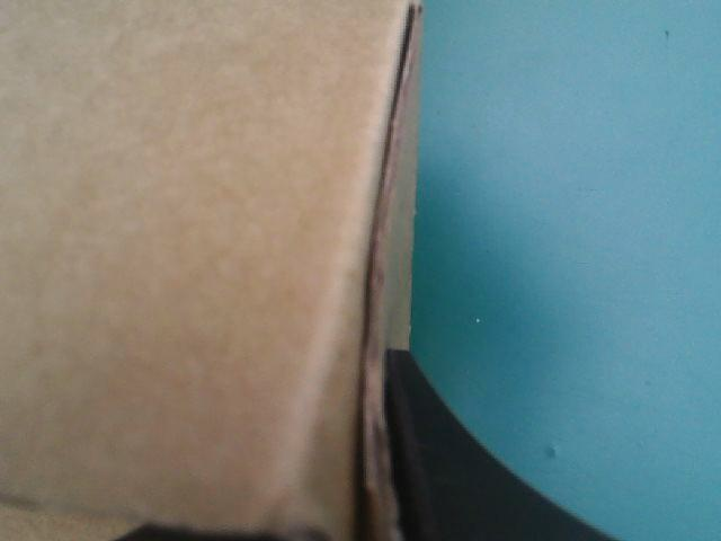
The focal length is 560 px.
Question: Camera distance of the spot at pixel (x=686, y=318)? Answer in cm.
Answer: 21.3 cm

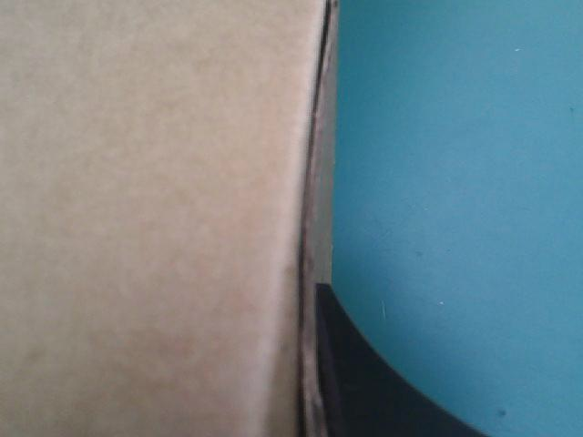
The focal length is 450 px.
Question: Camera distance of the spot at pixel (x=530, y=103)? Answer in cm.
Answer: 26.8 cm

